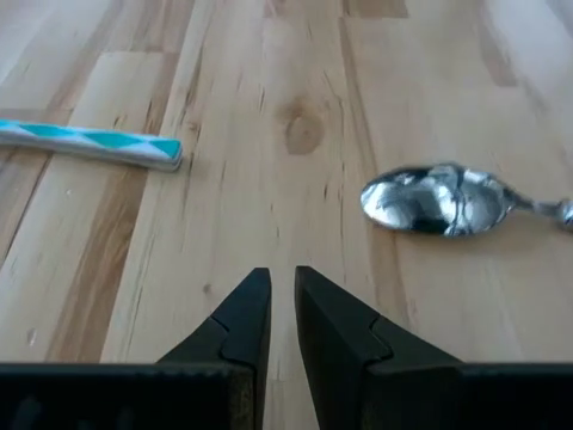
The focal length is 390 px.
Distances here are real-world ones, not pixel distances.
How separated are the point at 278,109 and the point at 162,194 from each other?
0.07m

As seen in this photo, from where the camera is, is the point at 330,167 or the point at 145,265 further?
the point at 330,167

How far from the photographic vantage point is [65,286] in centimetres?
12.6

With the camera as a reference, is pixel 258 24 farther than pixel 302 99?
Yes

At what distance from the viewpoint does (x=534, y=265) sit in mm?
146

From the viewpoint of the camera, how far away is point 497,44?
0.23 m

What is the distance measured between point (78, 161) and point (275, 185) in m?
0.09

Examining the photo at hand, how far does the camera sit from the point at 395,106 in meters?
0.19

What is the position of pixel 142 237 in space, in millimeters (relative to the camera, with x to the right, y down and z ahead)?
(-54, 8, 140)

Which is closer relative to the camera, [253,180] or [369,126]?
[253,180]

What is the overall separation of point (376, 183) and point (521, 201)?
0.176 feet

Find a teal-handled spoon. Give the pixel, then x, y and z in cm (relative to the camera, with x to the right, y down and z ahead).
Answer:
(57, 131), at (-9.7, -3.5, 15.5)

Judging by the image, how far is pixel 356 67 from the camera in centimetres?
20.8

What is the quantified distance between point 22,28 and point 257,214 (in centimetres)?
19.2

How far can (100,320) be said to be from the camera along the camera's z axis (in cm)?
12.1

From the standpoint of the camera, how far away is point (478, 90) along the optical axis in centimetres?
20.3

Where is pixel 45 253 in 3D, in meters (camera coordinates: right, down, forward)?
(-0.087, 0.014, 0.132)

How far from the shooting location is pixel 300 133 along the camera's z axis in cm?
17.7
